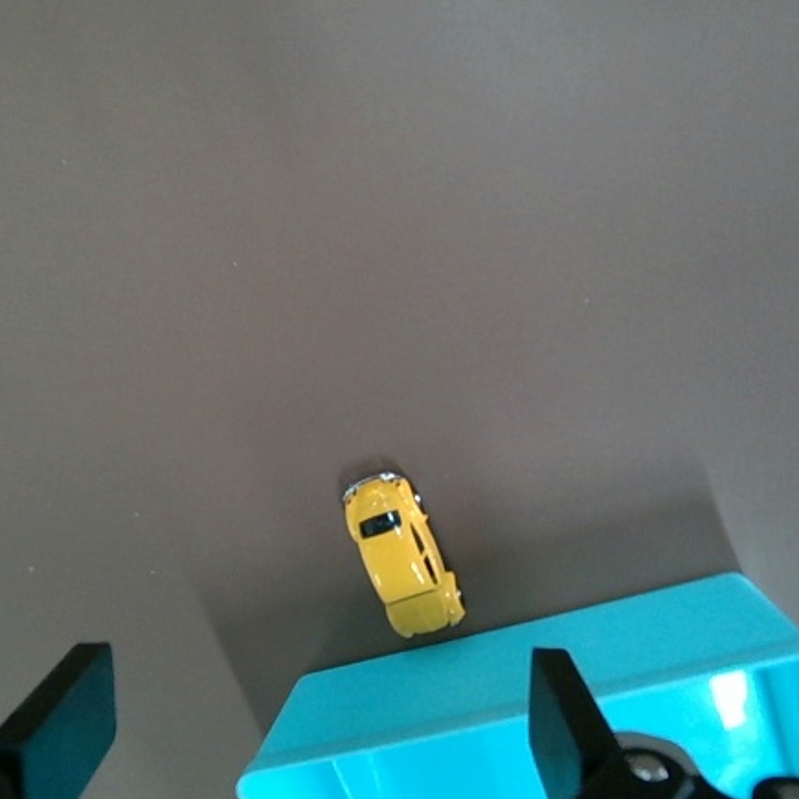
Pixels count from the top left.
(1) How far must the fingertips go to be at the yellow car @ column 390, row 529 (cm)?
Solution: 25.8
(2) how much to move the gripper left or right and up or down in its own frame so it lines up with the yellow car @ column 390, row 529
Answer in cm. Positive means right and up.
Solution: (2.2, -4.3)
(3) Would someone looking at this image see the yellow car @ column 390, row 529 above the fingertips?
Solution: yes
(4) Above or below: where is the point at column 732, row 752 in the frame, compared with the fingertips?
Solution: below
